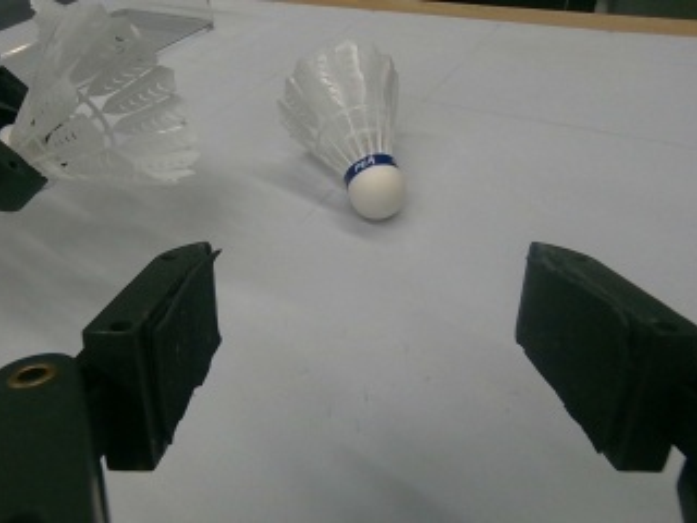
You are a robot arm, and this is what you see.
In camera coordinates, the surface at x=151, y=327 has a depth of 0.070 metres.
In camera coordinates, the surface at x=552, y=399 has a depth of 0.176 metres.
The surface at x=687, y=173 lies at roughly 0.266 metres from the camera.
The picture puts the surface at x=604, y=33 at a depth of 0.414 metres.
